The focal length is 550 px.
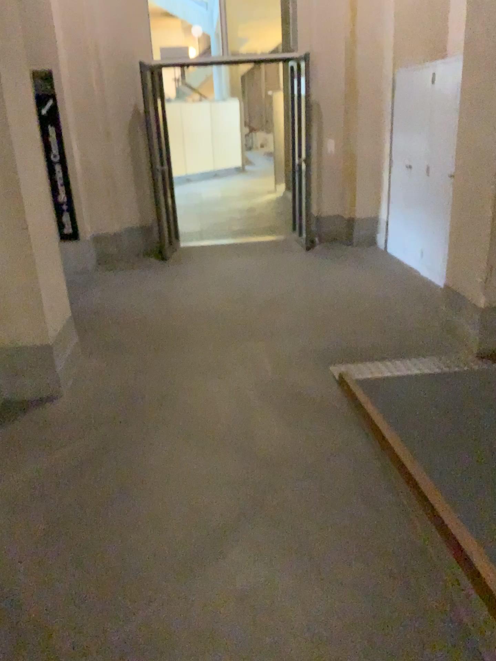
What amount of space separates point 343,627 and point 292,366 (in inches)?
80.5

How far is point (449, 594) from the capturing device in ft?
6.17

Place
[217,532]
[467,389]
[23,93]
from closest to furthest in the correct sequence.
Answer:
1. [217,532]
2. [23,93]
3. [467,389]

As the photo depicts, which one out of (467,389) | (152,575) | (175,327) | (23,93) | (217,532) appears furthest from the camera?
(175,327)

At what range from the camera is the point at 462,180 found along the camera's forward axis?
11.8 feet

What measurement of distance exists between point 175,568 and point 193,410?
1219 mm

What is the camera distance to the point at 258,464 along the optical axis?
2662 millimetres

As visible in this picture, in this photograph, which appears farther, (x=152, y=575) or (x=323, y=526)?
(x=323, y=526)

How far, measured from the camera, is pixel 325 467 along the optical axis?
2.61 metres

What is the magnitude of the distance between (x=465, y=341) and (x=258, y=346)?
143 cm

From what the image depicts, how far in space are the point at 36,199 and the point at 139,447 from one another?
4.99ft

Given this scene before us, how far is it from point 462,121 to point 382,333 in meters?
1.53

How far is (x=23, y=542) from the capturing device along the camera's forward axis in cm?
224

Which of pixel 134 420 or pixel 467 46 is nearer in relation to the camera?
pixel 134 420

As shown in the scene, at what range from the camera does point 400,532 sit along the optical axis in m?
2.19

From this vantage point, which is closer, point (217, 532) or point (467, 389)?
point (217, 532)

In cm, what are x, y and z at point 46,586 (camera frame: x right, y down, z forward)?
(-73, 95, 201)

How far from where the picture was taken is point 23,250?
10.3 ft

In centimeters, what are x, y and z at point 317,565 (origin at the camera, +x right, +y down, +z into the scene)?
(26, 89, 205)

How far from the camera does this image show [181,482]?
2555 millimetres

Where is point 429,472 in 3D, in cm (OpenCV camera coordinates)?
(77, 63, 234)

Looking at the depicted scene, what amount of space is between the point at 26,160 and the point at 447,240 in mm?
2739

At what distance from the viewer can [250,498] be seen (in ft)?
7.96
